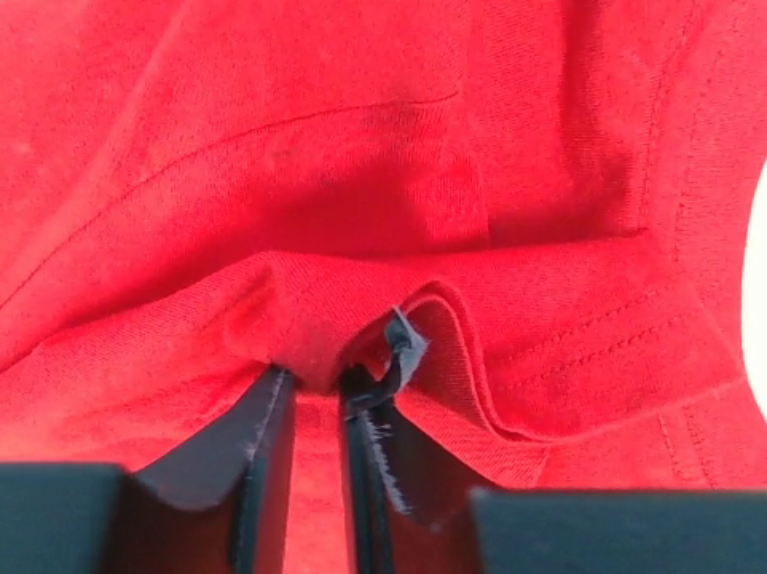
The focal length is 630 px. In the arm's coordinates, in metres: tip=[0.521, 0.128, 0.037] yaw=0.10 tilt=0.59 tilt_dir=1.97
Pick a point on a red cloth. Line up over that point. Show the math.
Red cloth: pixel (173, 172)
Where the gripper would land: (314, 379)
Offset right in the image ≈ -0.033 m
Offset up in the image ≈ 0.048 m
Image right, in the arm's axes = (cos(yaw), sin(yaw)) = (cos(0.10), sin(0.10)) = (0.995, 0.100)
Image up, in the arm's axes = (-sin(yaw), cos(yaw)) = (-0.100, 0.995)
Move = offset right × image right + offset up × image up = -0.033 × (0.995, 0.100) + 0.048 × (-0.100, 0.995) = (-0.038, 0.044) m
Goal = tip + move = (0.521, 0.128) + (-0.038, 0.044) = (0.483, 0.172) m
Length of the move = √((-0.038)² + 0.044²) = 0.058 m
Lined up before moving (within 0.02 m)? 0.058 ≥ 0.02, so no
